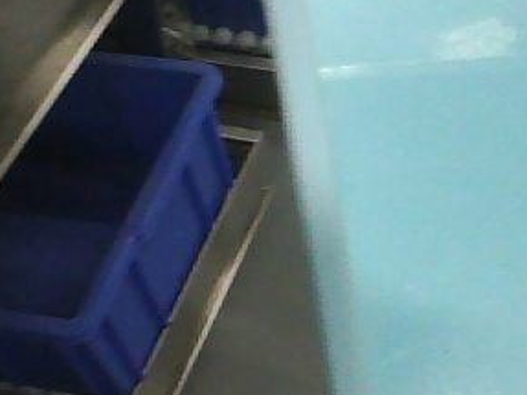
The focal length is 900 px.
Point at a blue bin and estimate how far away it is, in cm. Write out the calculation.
Location: (54, 294)
Edge pixels: (3, 379), (212, 68)
Size in pixels = sqrt((212 - 3)^2 + (379 - 68)^2) = 375 px
True size ≈ 40.6 cm
Depth = focal length * true size / size in pixels = 900 * 40.6 / 375 = 97.4 cm
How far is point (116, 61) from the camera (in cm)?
101.3
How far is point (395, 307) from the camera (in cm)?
18.8
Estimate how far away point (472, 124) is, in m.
0.205
